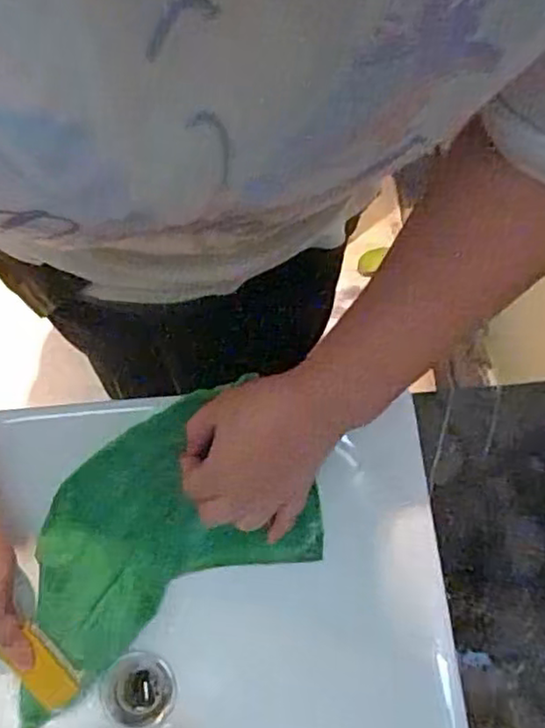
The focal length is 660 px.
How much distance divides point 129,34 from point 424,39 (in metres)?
0.097

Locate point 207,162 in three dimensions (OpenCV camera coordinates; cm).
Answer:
(-2.6, -7.6, 26.2)

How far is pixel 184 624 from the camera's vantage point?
54.0 cm

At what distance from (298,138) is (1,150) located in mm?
111

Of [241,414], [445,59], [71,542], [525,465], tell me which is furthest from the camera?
[525,465]

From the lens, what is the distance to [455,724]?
44.5 cm

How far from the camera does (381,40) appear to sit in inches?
9.21

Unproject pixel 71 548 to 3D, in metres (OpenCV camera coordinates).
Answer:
(-0.165, 0.151, 0.512)

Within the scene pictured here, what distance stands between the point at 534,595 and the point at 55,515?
0.434 m

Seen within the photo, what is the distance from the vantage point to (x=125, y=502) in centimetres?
51.9

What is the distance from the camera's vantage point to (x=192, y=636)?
1.755 feet

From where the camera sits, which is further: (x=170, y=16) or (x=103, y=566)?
(x=103, y=566)

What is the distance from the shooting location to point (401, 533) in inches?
19.54

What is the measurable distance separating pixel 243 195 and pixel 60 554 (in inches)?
14.10

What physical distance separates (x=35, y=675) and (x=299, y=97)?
470 millimetres

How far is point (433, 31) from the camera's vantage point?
239mm

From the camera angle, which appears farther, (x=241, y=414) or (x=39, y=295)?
(x=39, y=295)

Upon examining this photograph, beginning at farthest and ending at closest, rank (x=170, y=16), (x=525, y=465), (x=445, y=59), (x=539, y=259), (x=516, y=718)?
(x=525, y=465)
(x=516, y=718)
(x=539, y=259)
(x=445, y=59)
(x=170, y=16)

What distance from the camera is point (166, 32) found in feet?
0.737

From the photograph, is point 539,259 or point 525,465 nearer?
point 539,259

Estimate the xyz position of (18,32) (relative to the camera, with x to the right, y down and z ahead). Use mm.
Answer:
(-82, -105, 216)

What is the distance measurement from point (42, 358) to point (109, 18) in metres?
1.293

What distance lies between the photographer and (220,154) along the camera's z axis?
10.20 inches
